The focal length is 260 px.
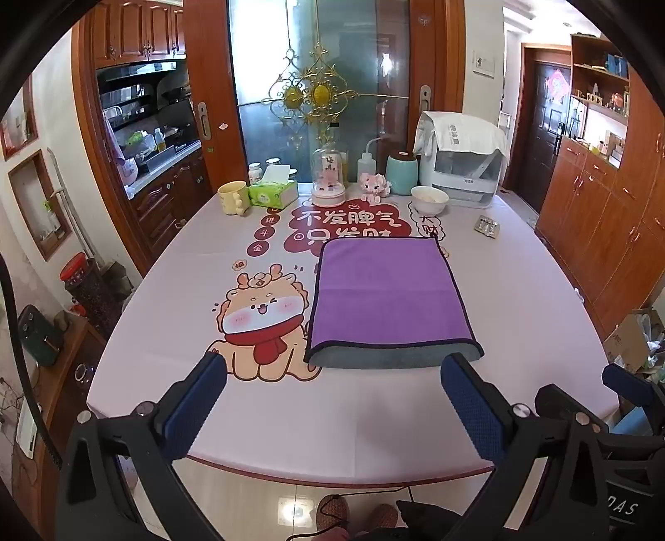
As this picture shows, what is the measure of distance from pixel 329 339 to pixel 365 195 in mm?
516

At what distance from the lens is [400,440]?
0.294 meters

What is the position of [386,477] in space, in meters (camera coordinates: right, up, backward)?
(0.073, -0.257, -0.258)

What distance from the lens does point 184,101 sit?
5.093ft

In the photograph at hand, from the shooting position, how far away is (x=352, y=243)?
0.600m

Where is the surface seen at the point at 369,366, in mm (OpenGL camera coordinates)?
(59, -129, -375)

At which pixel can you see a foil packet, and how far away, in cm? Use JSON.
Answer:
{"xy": [486, 227], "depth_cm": 64.8}

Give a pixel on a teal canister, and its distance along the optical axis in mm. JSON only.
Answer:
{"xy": [402, 173], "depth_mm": 740}

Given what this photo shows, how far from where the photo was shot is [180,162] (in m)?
1.542

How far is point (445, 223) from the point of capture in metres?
0.672

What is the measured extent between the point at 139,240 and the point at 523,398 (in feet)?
5.677

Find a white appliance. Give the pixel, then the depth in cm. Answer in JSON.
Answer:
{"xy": [463, 167], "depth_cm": 64.9}

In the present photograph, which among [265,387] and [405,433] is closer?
[405,433]

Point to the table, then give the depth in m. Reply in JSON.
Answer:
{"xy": [519, 312], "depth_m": 0.429}

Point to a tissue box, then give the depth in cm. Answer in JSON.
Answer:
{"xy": [272, 192], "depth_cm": 71.4}

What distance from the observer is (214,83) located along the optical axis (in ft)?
2.077

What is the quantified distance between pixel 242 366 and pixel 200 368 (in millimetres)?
323

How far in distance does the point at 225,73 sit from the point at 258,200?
50.7cm

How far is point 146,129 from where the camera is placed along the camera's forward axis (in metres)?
1.551

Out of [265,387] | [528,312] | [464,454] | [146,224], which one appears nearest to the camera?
[464,454]

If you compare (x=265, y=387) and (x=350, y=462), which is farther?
(x=265, y=387)

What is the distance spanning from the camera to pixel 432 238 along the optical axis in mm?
607

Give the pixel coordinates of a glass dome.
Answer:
(328, 179)
